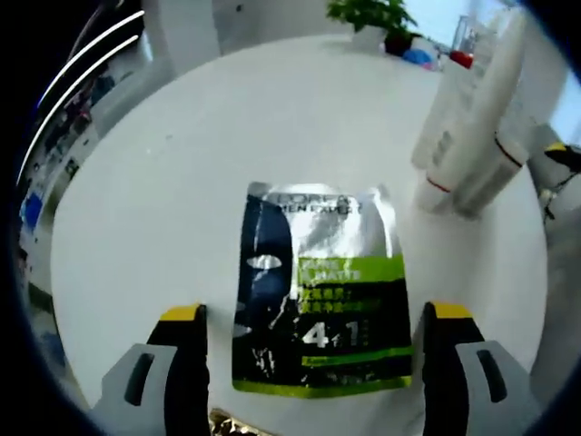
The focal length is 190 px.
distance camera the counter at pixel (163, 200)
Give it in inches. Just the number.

6

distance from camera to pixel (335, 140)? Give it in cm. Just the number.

19

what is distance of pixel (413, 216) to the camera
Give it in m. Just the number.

0.14

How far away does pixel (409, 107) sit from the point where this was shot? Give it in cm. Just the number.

25

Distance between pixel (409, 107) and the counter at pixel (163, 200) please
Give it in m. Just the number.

0.37

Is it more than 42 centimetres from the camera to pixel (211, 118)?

No

